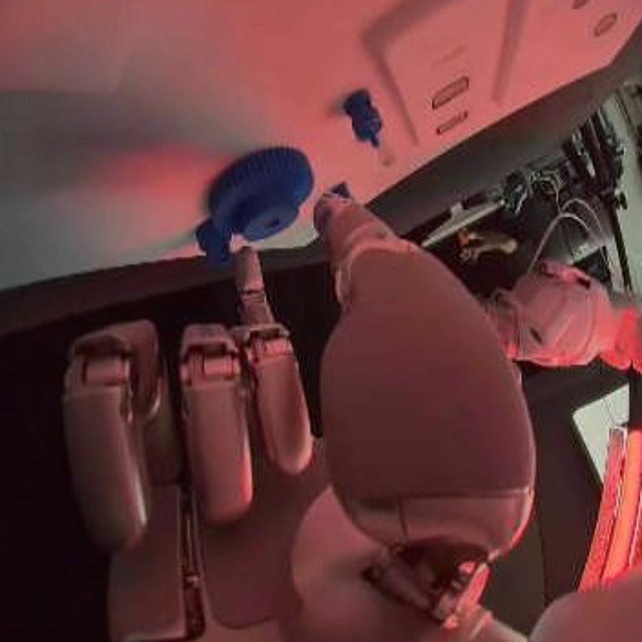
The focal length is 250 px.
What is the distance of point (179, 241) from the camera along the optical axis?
13.9 centimetres

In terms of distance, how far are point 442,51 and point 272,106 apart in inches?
2.92

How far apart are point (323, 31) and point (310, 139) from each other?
0.181 ft

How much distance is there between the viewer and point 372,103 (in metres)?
0.098

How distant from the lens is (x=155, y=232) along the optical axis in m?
0.116

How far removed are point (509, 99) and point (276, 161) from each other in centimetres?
17.9

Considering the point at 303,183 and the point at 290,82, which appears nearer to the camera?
the point at 290,82

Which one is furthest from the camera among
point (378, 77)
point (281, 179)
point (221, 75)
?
point (281, 179)

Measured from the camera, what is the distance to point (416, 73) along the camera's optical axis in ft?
0.269

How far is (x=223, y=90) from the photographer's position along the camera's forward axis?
62mm

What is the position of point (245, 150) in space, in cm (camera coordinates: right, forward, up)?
(-3.4, 9.6, 6.1)

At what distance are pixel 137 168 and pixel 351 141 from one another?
4.36 inches

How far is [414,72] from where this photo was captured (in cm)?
8.1

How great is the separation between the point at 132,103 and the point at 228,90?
1.23 inches

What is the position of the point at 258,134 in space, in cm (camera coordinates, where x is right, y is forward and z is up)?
(-2.7, 9.1, 6.3)

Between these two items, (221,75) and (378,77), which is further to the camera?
(378,77)

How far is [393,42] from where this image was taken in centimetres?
6.4

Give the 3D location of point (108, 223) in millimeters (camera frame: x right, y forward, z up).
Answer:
(-99, 86, 35)

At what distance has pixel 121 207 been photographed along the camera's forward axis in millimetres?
83

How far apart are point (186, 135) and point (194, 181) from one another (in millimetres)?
28

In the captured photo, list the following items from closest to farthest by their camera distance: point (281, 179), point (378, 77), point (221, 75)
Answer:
point (221, 75), point (378, 77), point (281, 179)

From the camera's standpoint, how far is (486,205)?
118.7cm
